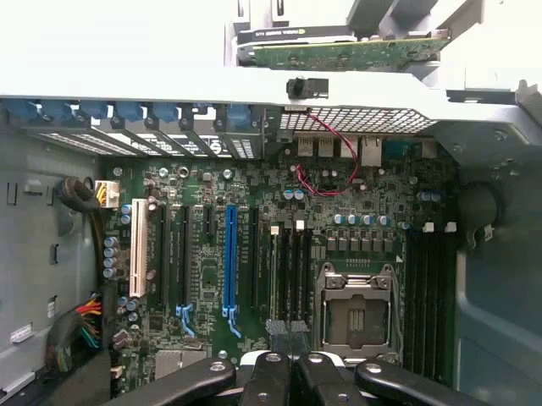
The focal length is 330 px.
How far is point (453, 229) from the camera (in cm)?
28.7
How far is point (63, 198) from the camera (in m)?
0.238
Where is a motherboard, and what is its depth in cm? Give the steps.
Pixel: (229, 255)
Endpoints: (105, 276), (406, 250)
Apparent size = sqrt((406 - 105)^2 + (276 - 250)^2) = 302 px
Actual size: about 27.2 cm
Depth = focal length * actual size / apparent size = 330 * 27.2 / 302 = 29.7 cm
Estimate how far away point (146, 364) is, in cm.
30.1
